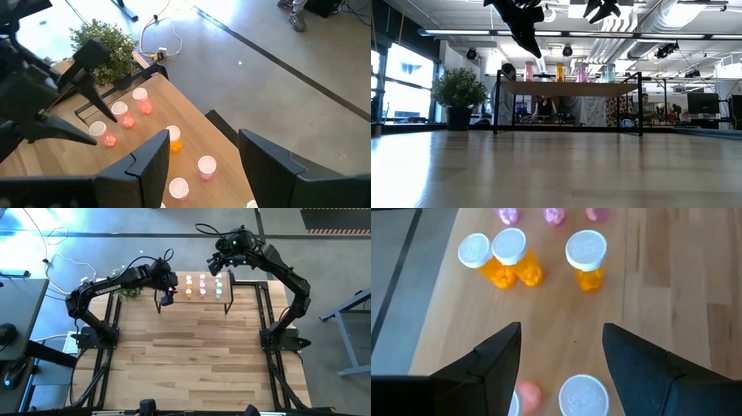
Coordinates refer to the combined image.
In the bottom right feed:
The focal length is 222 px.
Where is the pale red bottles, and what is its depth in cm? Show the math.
Position in the image: (584, 394)
Opposite edges: (559, 394), (608, 394)
Apparent size = 608 - 559 = 49 px
Physical size ~ 2.6 cm
Depth = focal length * physical size / apparent size = 222 * 2.6 / 49 = 11.8 cm
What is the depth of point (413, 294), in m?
1.488
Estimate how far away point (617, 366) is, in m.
0.091
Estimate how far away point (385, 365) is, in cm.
137.4
